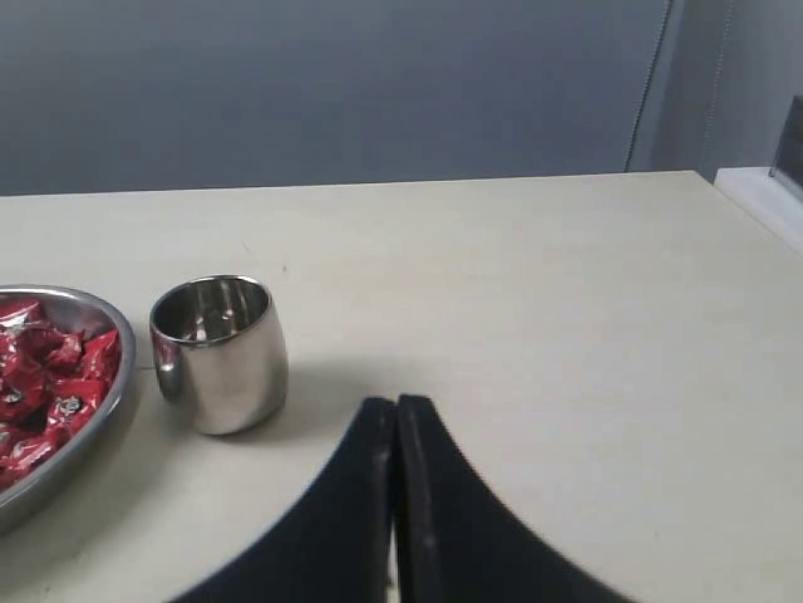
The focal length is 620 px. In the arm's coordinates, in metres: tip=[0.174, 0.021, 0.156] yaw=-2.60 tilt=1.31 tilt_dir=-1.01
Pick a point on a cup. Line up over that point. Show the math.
Cup: pixel (220, 354)
Going straight down, the gripper lands: below the picture
Gap right in the picture: about -0.098 m
Gap up in the picture: about 0.164 m
Picture right, in the arm's axes = (cos(yaw), sin(yaw)) = (cos(-2.60), sin(-2.60)) = (-0.857, -0.516)
Picture up, in the arm's axes = (-sin(yaw), cos(yaw)) = (0.516, -0.857)
Move = gap right * picture right + gap up * picture up = -0.098 * (-0.857, -0.516) + 0.164 * (0.516, -0.857) = (0.169, -0.090) m
New position = tip + move = (0.174, 0.021) + (0.169, -0.090) = (0.343, -0.069) m
Distance to move = sqrt(0.169^2 + (-0.090)^2) = 0.191 m
Lined up already (within 0.02 m)? 0.191 >= 0.02, so no
